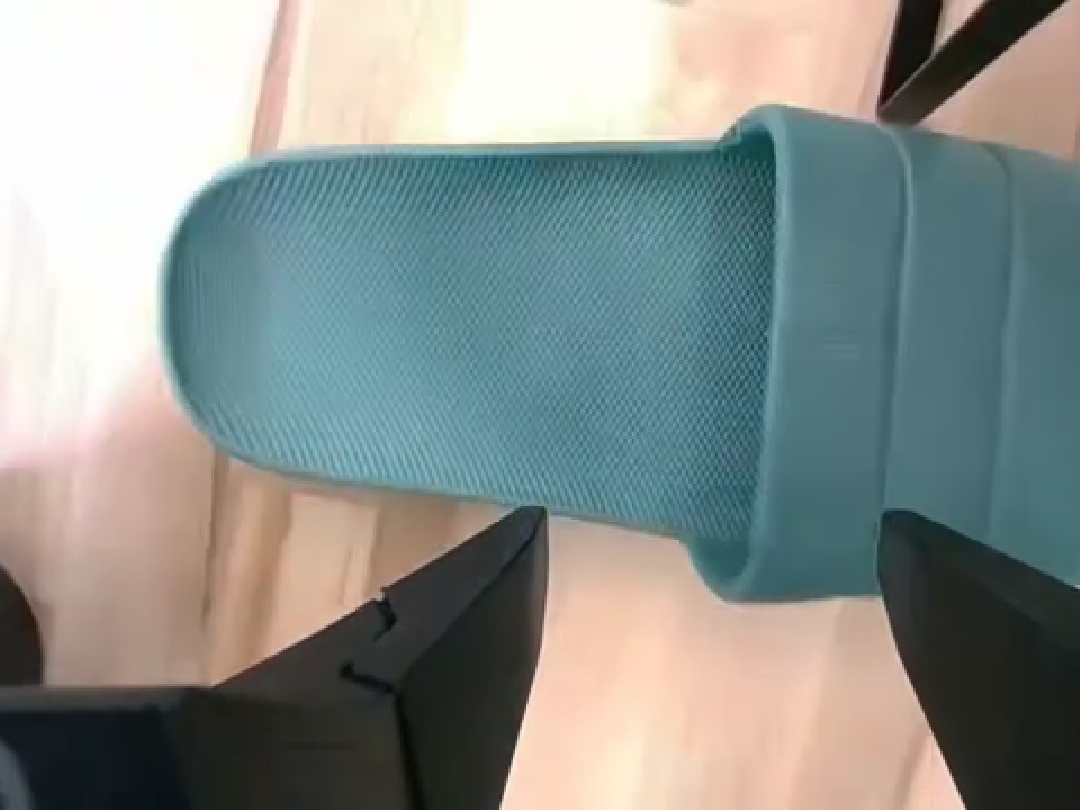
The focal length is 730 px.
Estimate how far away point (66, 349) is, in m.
0.210
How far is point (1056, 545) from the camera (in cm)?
15.8
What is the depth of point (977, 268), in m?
0.145
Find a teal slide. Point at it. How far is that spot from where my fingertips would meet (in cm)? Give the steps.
Where the fingertips would meet: at (717, 539), depth ≈ 11.0 cm
Teal slide: at (802, 325), depth ≈ 13.7 cm
Ahead = object depth - fingertip depth = 13.7 - 11.0 = 2.7 cm
Right of the fingertips ≈ 1.8 cm
Down from the fingertips ≈ -3.5 cm
Distance = √(ahead² + right² + down²) = √(2.7² + 1.8² + (-3.5)²) = 4.8 cm
